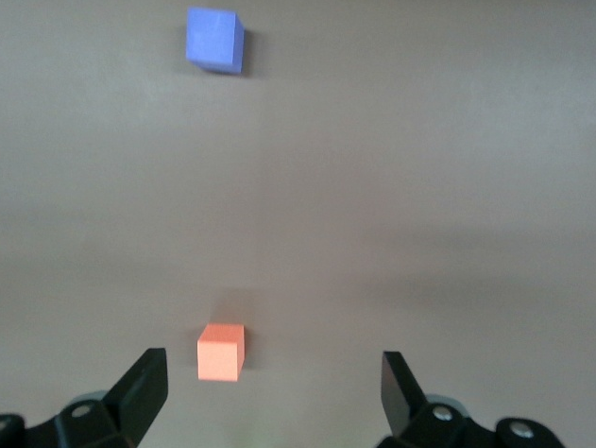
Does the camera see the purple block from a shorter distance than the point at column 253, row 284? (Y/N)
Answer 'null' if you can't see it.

Y.

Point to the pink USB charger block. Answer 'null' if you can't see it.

null

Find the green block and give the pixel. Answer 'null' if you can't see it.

null

